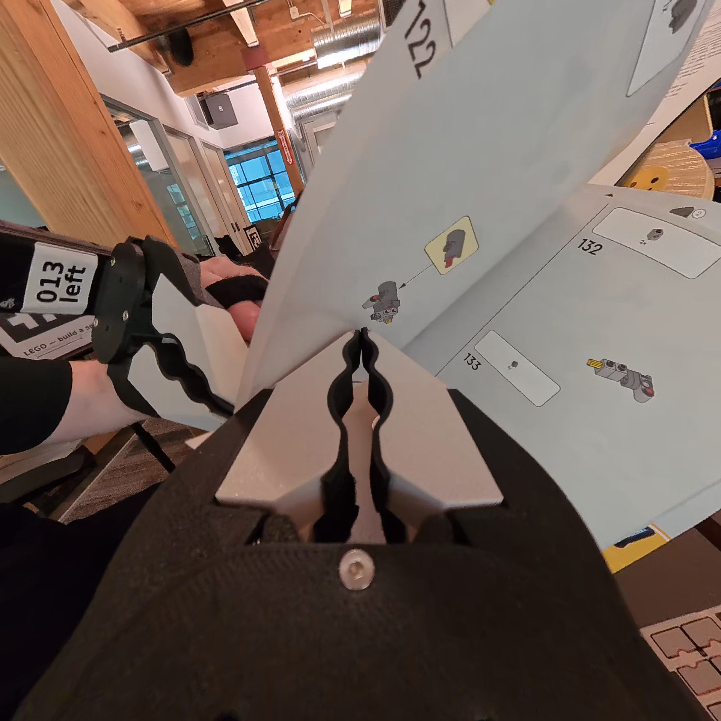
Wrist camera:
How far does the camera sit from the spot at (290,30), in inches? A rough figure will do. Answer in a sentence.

As far as I can tell, the spot at (290,30) is 156in from the camera.

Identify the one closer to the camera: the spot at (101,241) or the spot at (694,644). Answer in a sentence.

In the comparison between the spot at (101,241) and the spot at (694,644), the closer to the camera is the spot at (694,644).

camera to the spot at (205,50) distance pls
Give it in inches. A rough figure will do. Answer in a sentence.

From the viewpoint of this photo, the spot at (205,50) is 157in away.

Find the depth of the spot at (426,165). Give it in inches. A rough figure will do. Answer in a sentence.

The z-distance from the camera to the spot at (426,165) is 4in.

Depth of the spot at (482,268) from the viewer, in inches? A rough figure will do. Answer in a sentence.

Along the camera's viewing axis, the spot at (482,268) is 6in out.

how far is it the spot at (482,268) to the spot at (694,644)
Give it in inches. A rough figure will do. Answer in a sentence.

As the crow flies, the spot at (482,268) to the spot at (694,644) is 13in.

